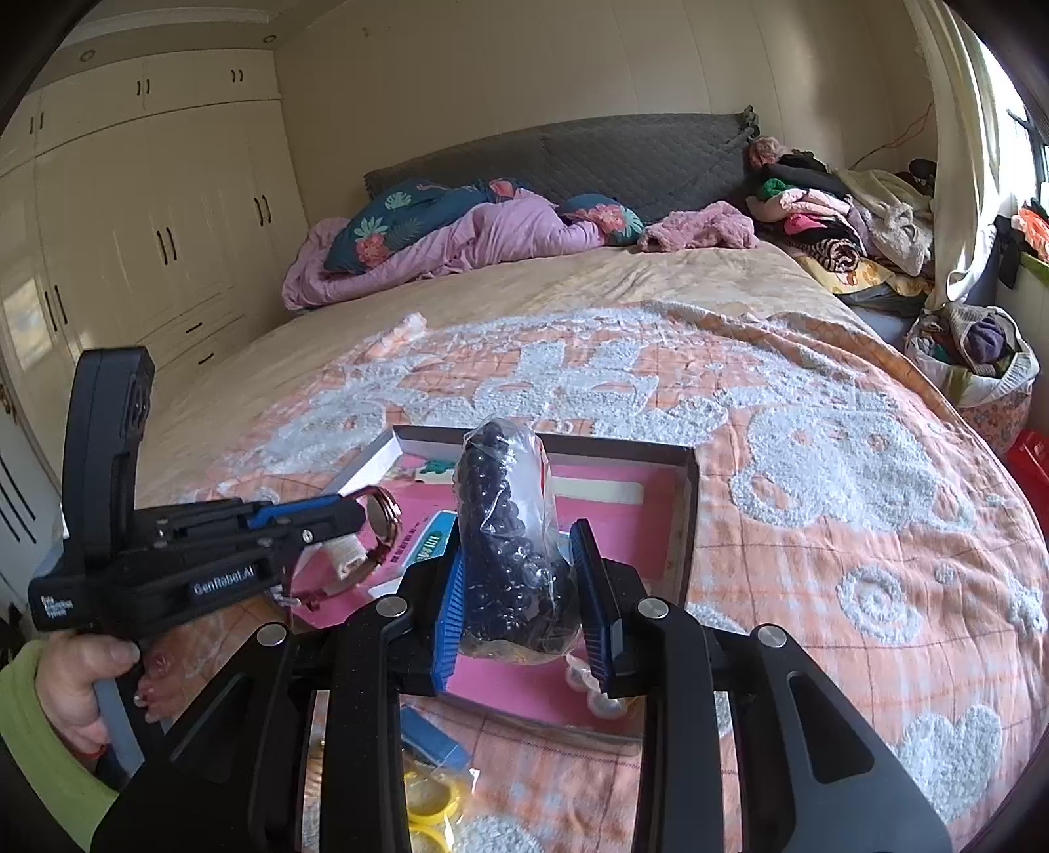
Q: Would the bead bag go between two walls 5cm apart?
(A) No (B) Yes
A: B
Q: Which is at a greater distance from the camera, the blanket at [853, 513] or the small blue box?
(A) the small blue box (B) the blanket
A: B
